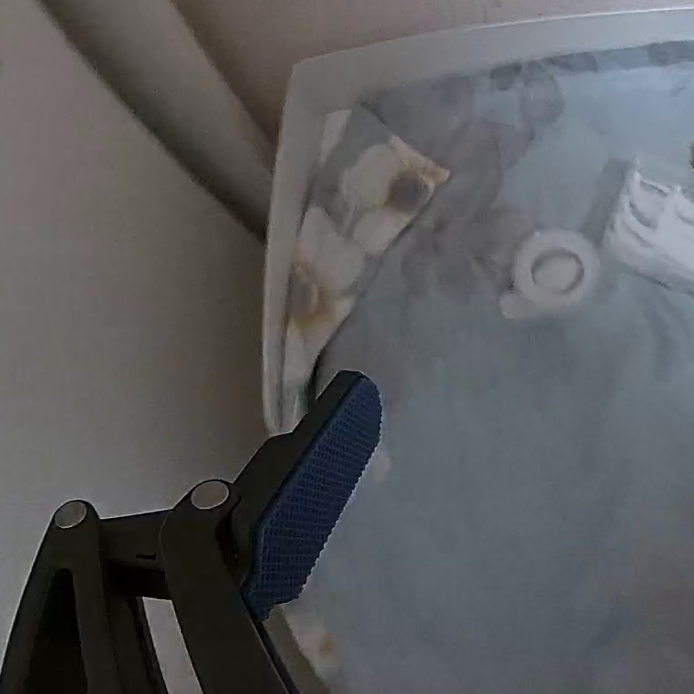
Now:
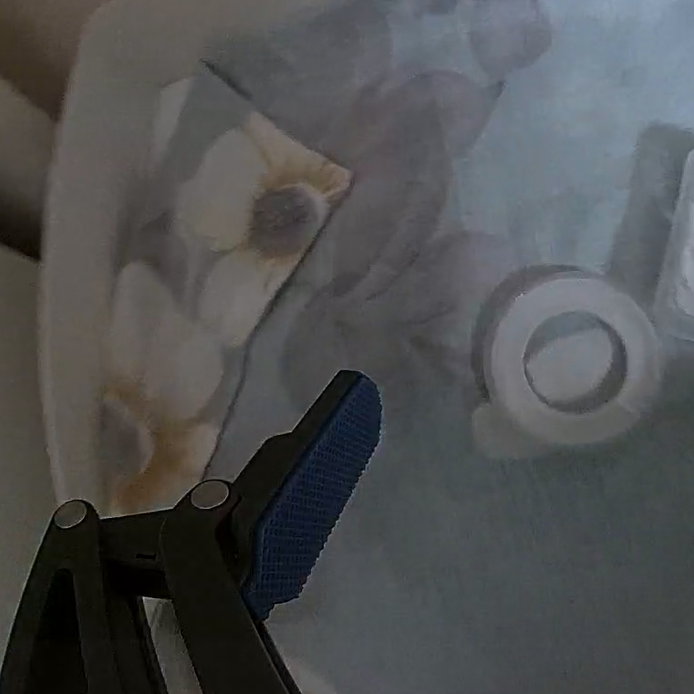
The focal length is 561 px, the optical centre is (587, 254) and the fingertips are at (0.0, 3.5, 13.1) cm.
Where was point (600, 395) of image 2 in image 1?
[569, 289]
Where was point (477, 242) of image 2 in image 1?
[513, 212]
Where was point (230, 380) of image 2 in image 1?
[369, 271]
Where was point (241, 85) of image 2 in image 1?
[384, 118]
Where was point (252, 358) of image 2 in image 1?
[384, 261]
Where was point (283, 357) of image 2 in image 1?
[403, 261]
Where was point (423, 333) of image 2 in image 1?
[481, 254]
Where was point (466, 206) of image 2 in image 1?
[510, 194]
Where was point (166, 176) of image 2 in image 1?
[333, 163]
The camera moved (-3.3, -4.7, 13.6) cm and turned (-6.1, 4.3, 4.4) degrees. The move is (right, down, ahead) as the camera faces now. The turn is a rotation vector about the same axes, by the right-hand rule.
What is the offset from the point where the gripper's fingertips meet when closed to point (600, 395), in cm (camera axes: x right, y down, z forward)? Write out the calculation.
In image 1: (569, 289)
Lens distortion: small
Corrected for the turn = (569, 289) rotated by (6.1, -4.3, -4.4) degrees = (527, 232)
Parallax in y = 232 - 395 = -163 px
Pixels from centre = 232 - 254 = -22 px
Depth = (focal length * move down - pixels from centre * move ahead) / parallax = (561 * (-4.7) - (-22) * 13.6) / (-163) = (-2636.7 - (-299.2)) / (-163) = -2337.5 / (-163) = 14.3 cm
Right of the camera = (x - centre x) * depth / focal length = (600 - 587) * 14.3 / 561 = 0.3 cm
Down from the camera = (y - centre y) * depth / focal length = (395 - 254) * 14.3 / 561 = 3.6 cm
Offset = (right, down, depth) - fingertips = (0.3, 3.6, 14.3) - (0.0, 3.5, 13.1) = (0.3, 0.1, 1.2) cm
Between the fingers? maybe
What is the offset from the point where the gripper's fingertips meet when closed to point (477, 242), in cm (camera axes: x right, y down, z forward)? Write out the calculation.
In image 1: (513, 212)
Lens distortion: small
Corrected for the turn = (513, 212) rotated by (6.1, -4.3, -4.4) degrees = (463, 158)
Parallax in y = 158 - 242 = -84 px
Pixels from centre = 158 - 254 = -96 px
Depth = (focal length * move down - pixels from centre * move ahead) / parallax = (561 * (-4.7) - (-96) * 13.6) / (-84) = (-2636.7 - (-1305.6)) / (-84) = -1331.1 / (-84) = 15.8 cm
Right of the camera = (x - centre x) * depth / focal length = (477 - 587) * 15.8 / 561 = -3.1 cm
Down from the camera = (y - centre y) * depth / focal length = (242 - 254) * 15.8 / 561 = -0.3 cm
Offset = (right, down, depth) - fingertips = (-3.1, -0.3, 15.8) - (0.0, 3.5, 13.1) = (-3.1, -3.8, 2.7) cm
Between the fingers? no
